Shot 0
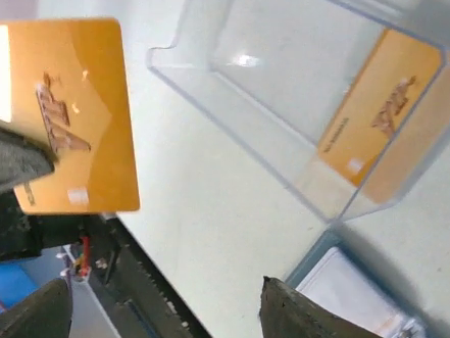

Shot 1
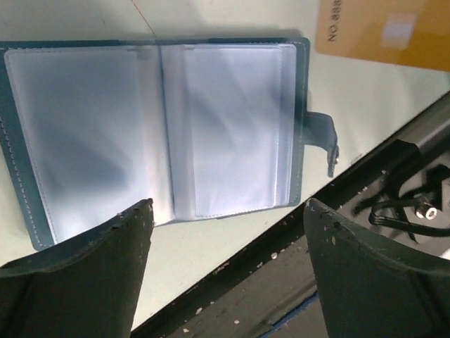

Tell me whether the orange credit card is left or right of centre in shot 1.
Right
